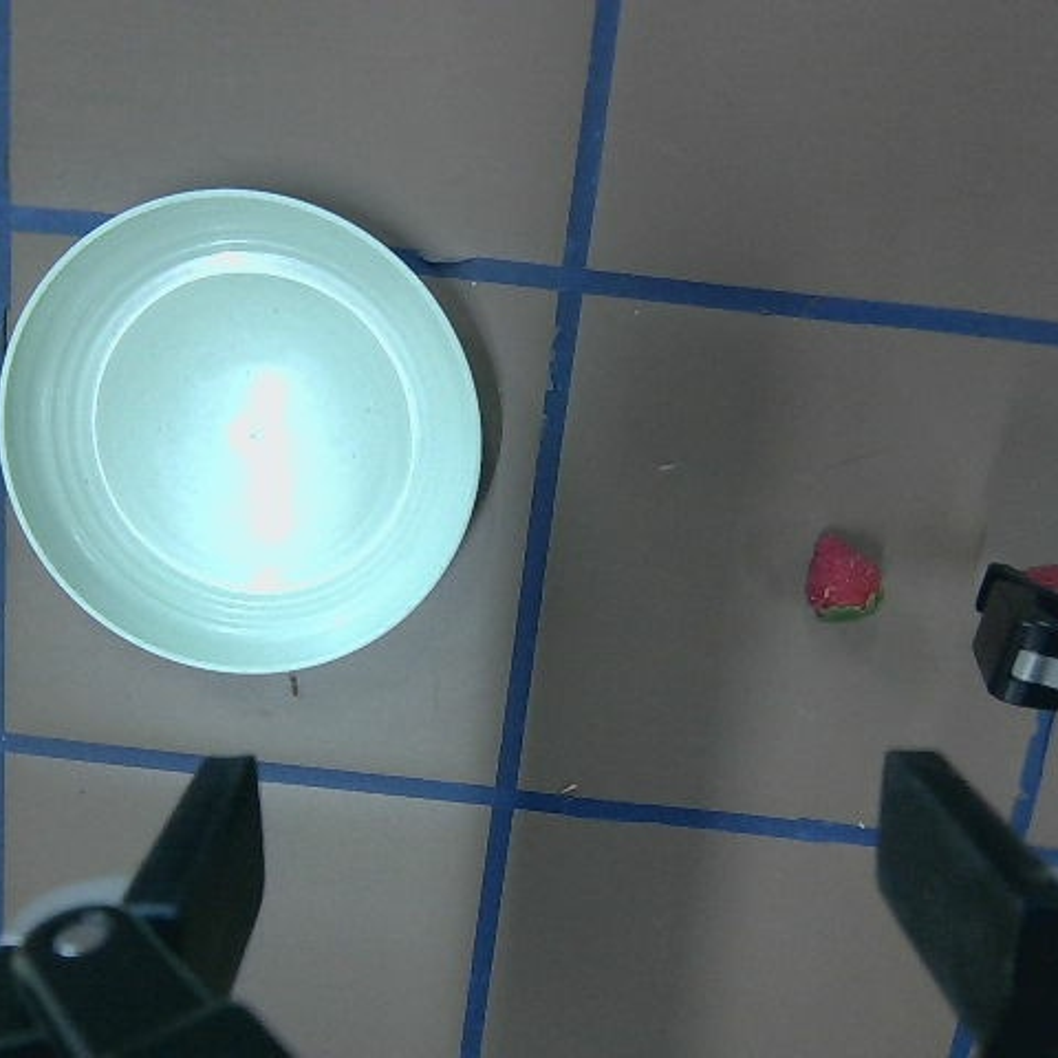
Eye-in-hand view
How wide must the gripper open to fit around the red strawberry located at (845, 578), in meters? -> Approximately 0.030 metres.
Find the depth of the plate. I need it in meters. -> About 0.437 metres from the camera.
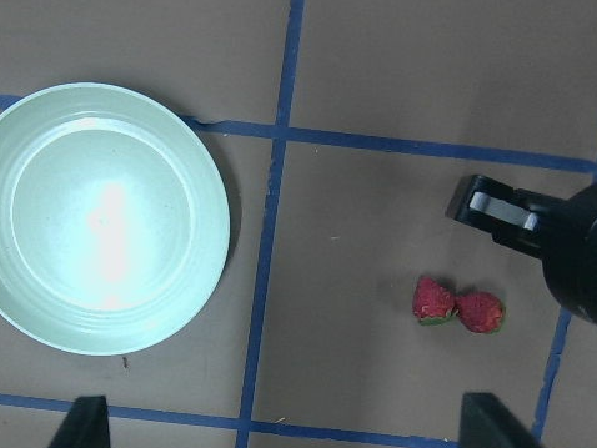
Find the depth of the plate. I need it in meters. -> About 0.439 metres from the camera.
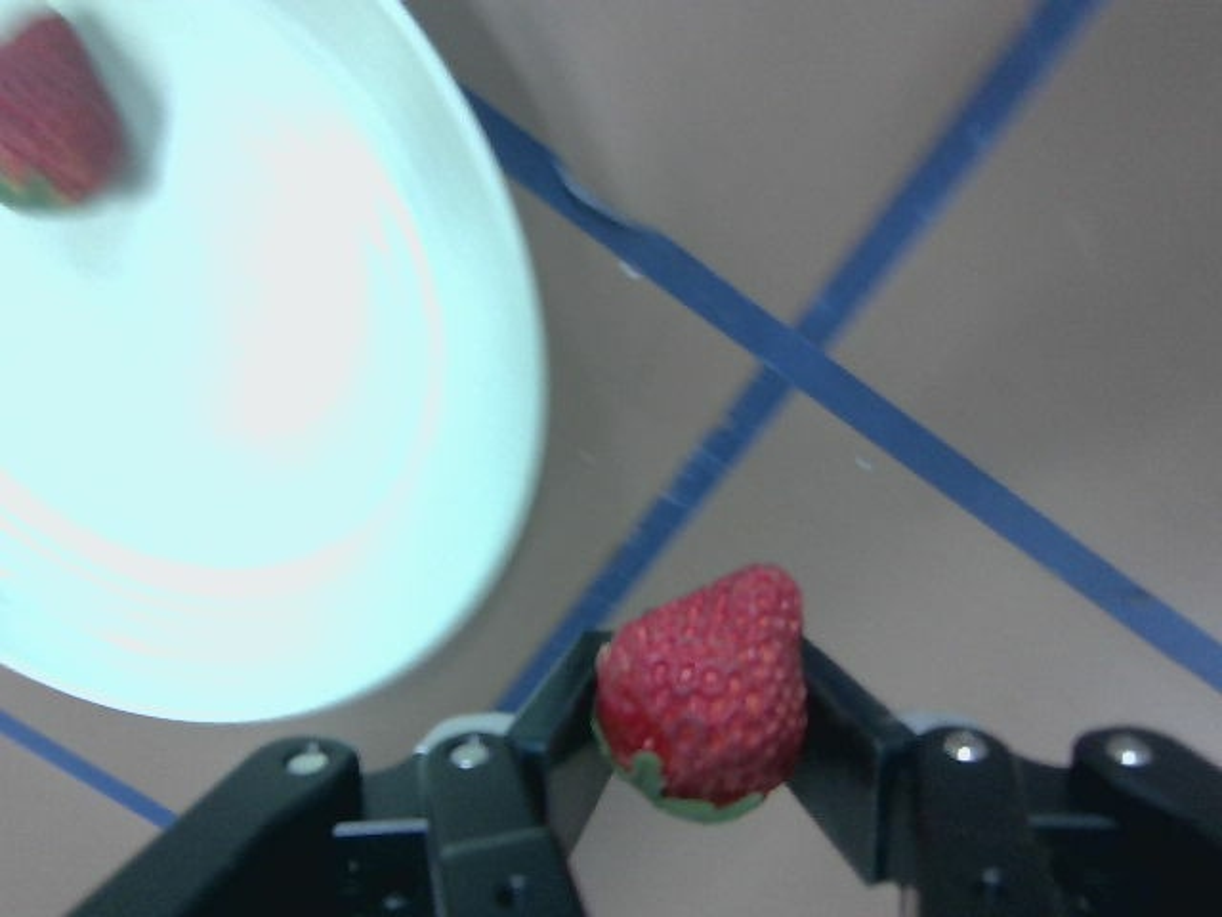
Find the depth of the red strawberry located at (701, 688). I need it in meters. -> About 0.124 metres from the camera.
